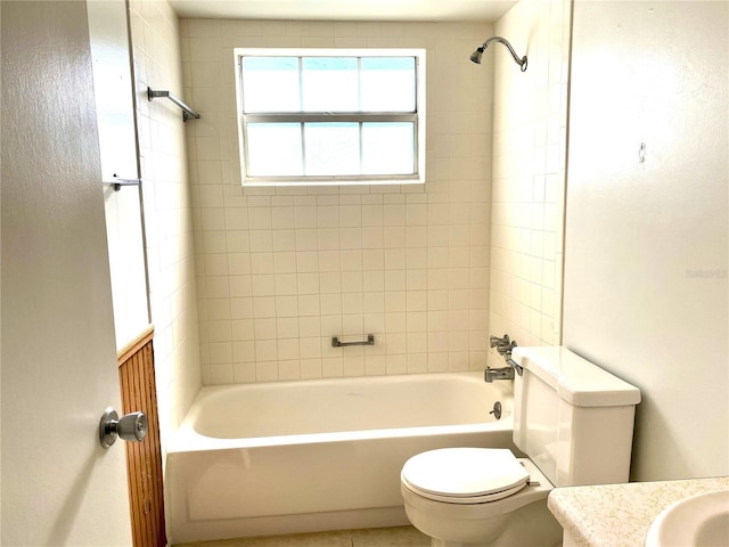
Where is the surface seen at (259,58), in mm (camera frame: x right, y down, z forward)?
(-565, -1152, 2836)

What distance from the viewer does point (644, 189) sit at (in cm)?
153

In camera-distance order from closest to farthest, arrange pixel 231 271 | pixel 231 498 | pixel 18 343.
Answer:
pixel 18 343, pixel 231 498, pixel 231 271

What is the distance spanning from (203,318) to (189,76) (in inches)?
48.8

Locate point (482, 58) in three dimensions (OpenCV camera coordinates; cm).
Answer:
(62, -113, 278)

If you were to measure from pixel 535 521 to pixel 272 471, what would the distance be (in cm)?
104

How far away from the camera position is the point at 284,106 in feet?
9.48

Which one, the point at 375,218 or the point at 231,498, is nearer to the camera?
the point at 231,498

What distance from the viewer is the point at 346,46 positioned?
274 cm

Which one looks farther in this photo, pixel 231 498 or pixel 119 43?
pixel 231 498

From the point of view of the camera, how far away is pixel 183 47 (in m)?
2.63

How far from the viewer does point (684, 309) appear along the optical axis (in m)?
1.37

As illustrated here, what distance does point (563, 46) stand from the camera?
2000 mm

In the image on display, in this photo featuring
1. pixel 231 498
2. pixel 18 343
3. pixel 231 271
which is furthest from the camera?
pixel 231 271

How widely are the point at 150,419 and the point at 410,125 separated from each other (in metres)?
1.99

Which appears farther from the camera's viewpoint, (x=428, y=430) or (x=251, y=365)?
(x=251, y=365)

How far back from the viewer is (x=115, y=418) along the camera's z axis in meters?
0.91

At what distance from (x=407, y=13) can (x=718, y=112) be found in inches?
69.1

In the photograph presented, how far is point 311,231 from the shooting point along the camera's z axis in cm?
283

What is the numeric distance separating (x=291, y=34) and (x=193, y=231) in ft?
3.70

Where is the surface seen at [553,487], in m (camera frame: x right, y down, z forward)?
(0.63, 0.71, 1.76)

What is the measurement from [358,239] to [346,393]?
0.85 m

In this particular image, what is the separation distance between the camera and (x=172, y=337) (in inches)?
89.7
